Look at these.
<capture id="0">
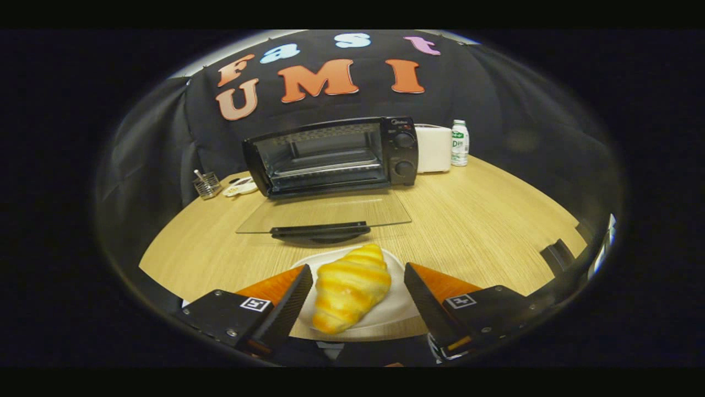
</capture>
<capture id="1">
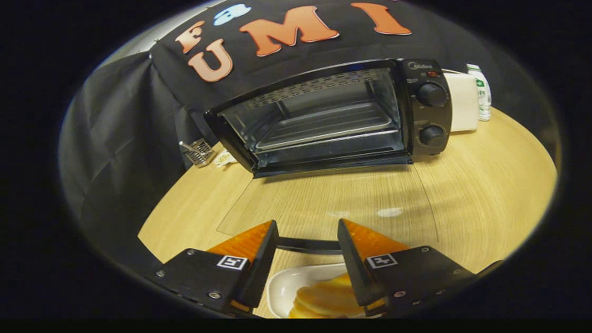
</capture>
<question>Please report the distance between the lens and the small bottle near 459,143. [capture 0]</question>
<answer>About 46.6 cm.</answer>
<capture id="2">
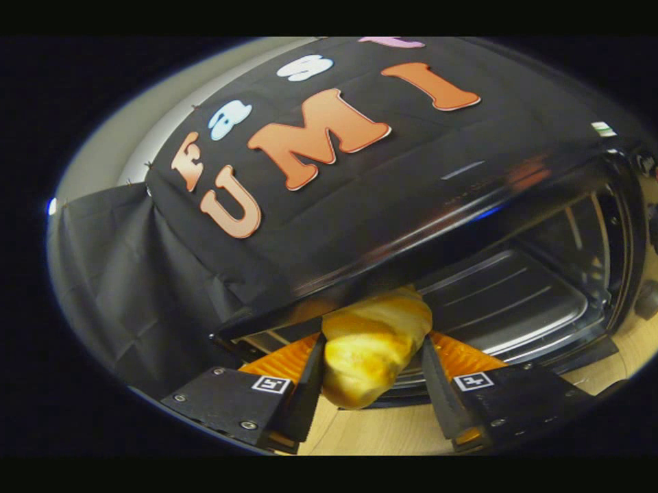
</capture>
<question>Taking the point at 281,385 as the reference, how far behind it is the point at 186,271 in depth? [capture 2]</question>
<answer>About 72.1 cm.</answer>
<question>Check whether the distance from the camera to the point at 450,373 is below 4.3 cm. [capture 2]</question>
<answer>No.</answer>
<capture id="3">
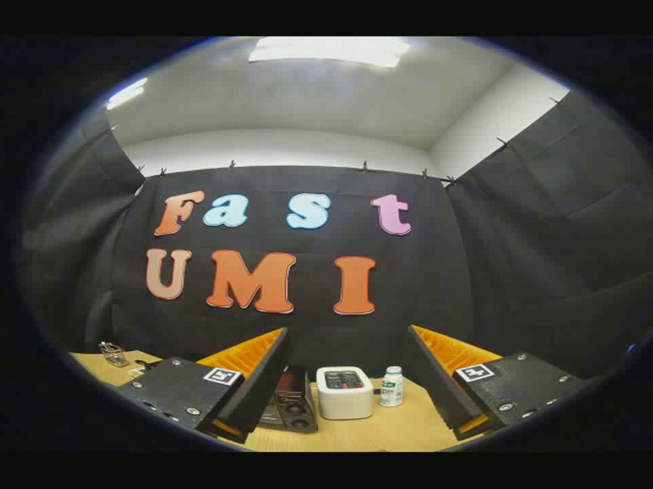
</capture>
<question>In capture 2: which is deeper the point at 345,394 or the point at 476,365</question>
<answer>The point at 345,394.</answer>
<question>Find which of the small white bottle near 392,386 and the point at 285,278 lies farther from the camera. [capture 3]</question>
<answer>The point at 285,278.</answer>
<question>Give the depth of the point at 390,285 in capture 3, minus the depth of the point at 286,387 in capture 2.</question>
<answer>76.8 cm.</answer>
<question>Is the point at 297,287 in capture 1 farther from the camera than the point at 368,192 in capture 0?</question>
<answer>No.</answer>
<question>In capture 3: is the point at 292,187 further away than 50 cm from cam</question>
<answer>Yes.</answer>
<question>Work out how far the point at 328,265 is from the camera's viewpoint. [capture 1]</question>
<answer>About 15.5 cm.</answer>
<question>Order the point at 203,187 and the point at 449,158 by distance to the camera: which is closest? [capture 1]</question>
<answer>The point at 449,158.</answer>
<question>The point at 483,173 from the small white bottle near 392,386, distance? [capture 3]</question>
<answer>About 113.7 cm.</answer>
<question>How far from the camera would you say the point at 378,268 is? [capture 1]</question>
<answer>About 6.2 cm.</answer>
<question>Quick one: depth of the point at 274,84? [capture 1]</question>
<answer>About 19.2 cm.</answer>
